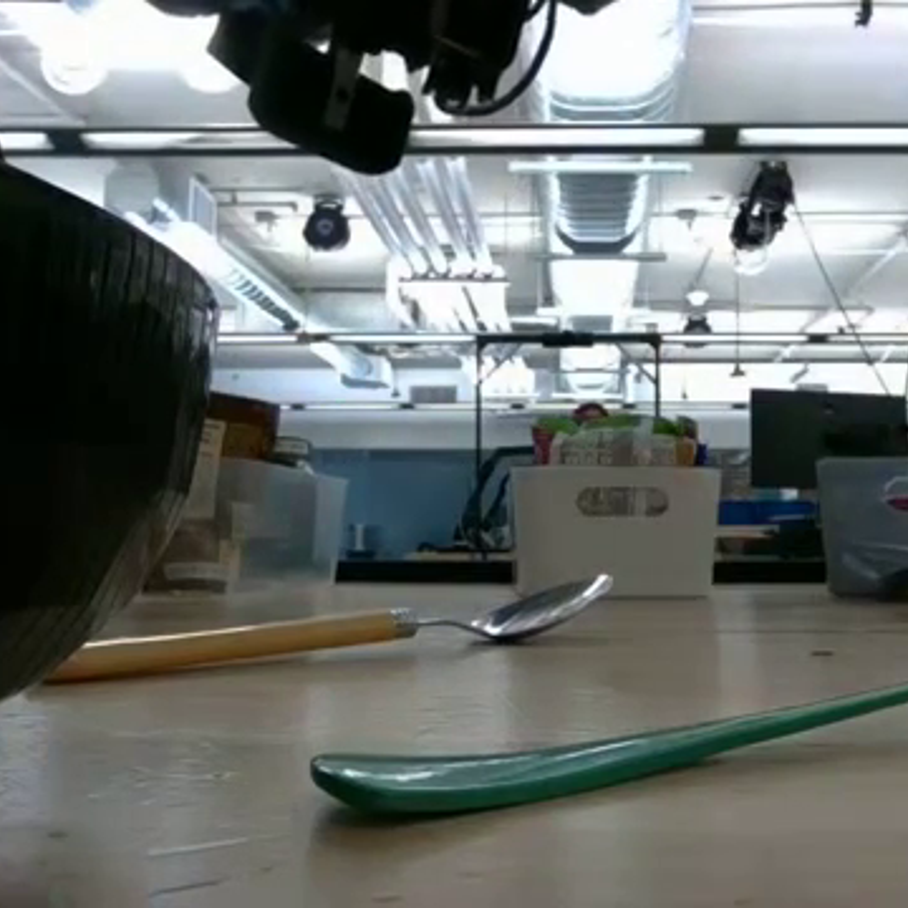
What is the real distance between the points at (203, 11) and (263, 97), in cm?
17.5
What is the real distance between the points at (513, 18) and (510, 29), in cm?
0.5
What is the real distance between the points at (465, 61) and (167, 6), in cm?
17.5
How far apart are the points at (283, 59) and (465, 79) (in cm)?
9.8
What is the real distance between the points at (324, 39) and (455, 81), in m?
0.075
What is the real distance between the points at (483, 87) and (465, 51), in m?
0.020
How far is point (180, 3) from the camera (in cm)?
42.5
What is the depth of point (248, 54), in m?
0.421
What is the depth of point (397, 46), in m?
0.329
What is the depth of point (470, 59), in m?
0.382
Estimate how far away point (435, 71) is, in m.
0.381
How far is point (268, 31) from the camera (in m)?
0.318
